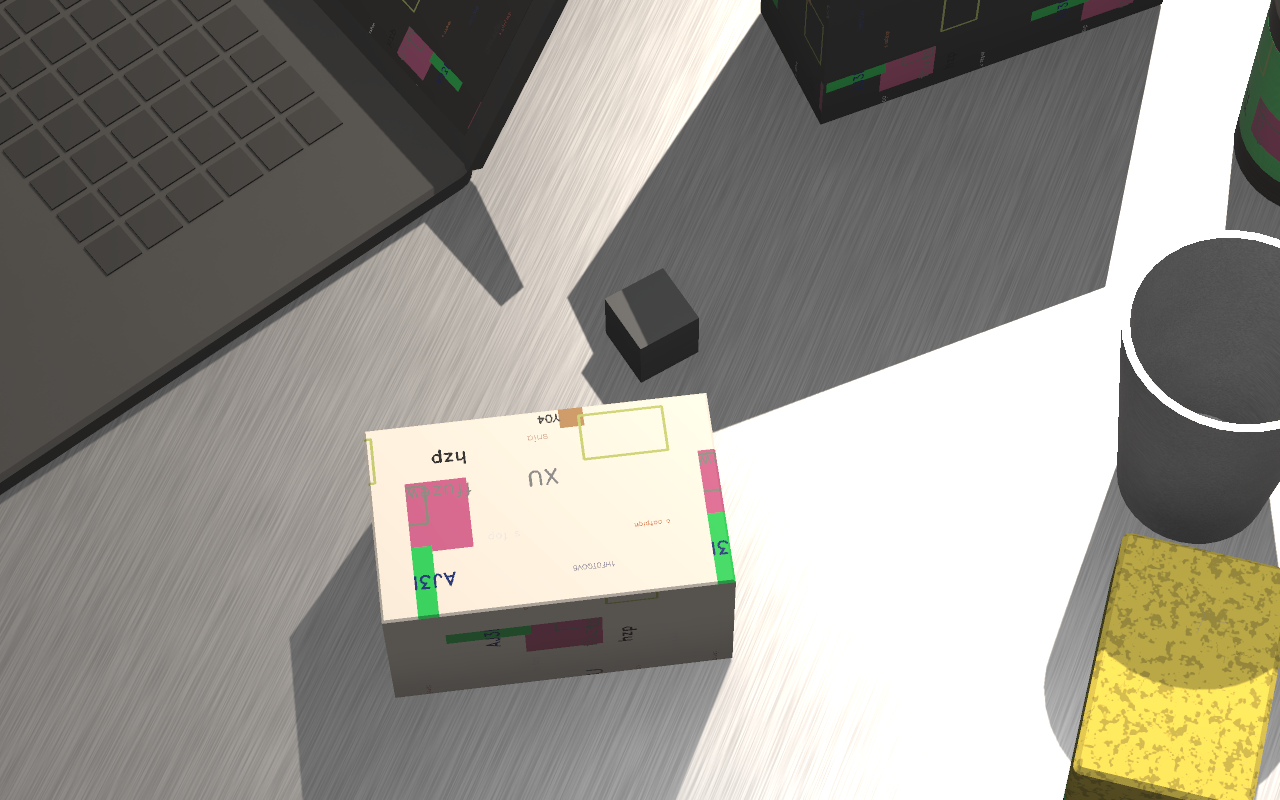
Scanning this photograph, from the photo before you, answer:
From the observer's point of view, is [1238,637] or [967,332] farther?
[967,332]

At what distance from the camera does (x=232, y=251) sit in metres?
1.23

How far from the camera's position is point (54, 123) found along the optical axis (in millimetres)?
1253

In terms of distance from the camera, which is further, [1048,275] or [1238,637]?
[1048,275]

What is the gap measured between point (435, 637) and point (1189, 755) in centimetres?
26.3

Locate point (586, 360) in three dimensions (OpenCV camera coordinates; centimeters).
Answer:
(-2.0, -1.5, 121.5)

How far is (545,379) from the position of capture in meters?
1.21

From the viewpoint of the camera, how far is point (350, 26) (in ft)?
4.17

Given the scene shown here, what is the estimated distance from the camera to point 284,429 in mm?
1201

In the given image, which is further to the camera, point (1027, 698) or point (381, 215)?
point (381, 215)

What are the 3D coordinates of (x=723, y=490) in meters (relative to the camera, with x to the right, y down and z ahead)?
(0.031, 0.034, 1.187)

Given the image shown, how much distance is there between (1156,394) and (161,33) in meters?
0.44

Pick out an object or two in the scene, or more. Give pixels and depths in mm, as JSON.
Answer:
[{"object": "cup", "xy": [1212, 370], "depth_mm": 1175}, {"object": "block", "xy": [652, 325], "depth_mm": 1192}]

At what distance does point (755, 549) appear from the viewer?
1.18m

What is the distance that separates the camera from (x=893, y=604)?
3.820ft

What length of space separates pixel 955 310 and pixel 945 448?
6.0 cm

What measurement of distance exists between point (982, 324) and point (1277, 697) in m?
0.18

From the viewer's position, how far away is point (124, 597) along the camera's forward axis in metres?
1.17
